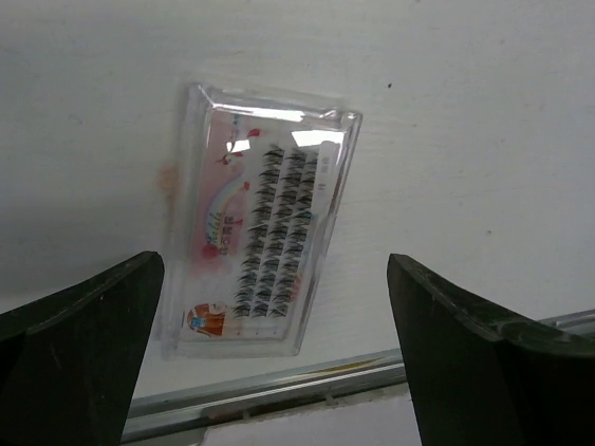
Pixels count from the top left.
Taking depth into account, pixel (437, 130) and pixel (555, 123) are 6.7 centimetres apart.
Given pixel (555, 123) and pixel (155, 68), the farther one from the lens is pixel (555, 123).
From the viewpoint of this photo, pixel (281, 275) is 19.1 centimetres away.
